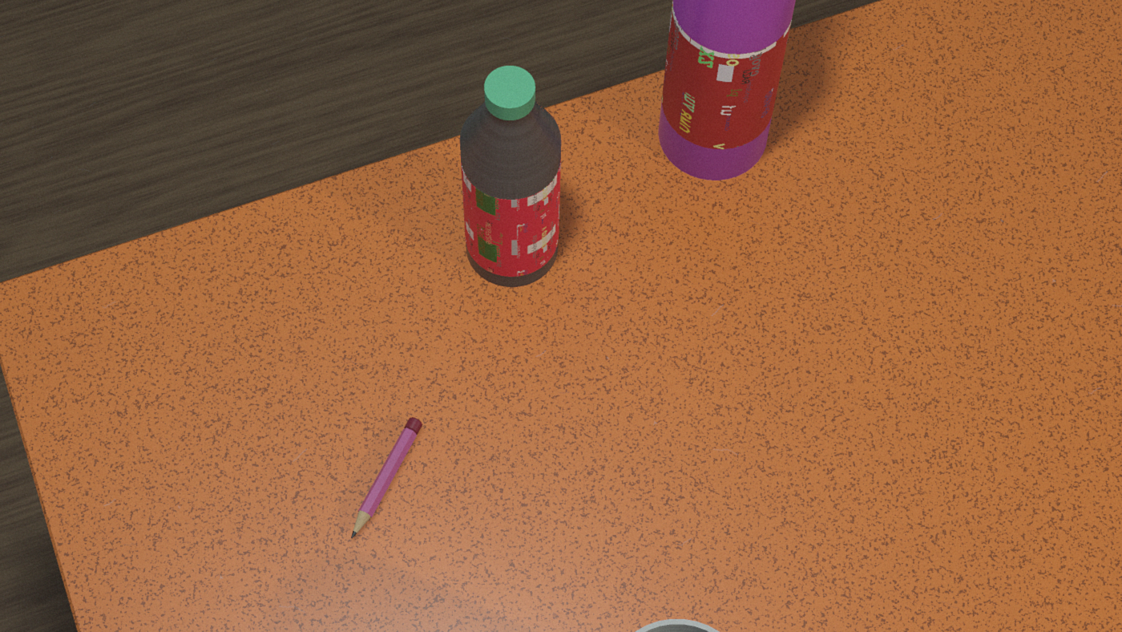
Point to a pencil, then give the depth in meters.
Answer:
[387, 473], 1.213 meters

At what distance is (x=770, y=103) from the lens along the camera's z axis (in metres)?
1.271

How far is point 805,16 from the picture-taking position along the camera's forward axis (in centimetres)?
228.9

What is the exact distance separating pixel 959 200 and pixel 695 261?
7.50 inches

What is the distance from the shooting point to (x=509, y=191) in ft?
3.856

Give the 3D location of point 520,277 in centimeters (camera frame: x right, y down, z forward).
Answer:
(-2.7, -2.5, 127.5)

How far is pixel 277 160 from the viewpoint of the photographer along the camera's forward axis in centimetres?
218.5

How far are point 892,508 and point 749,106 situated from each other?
0.274 m

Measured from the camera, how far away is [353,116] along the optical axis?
221.4cm

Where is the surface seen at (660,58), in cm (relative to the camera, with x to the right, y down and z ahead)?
(11.7, -30.3, 225.8)

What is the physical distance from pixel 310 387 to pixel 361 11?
1113 millimetres

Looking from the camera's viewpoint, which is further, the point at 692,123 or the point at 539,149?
the point at 692,123

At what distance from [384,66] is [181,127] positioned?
9.63 inches

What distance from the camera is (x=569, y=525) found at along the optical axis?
1.208 metres

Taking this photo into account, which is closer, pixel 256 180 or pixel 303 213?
pixel 303 213

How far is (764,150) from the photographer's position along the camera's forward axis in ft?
4.389

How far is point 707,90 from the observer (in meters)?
1.233

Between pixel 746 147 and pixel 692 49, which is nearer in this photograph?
pixel 692 49
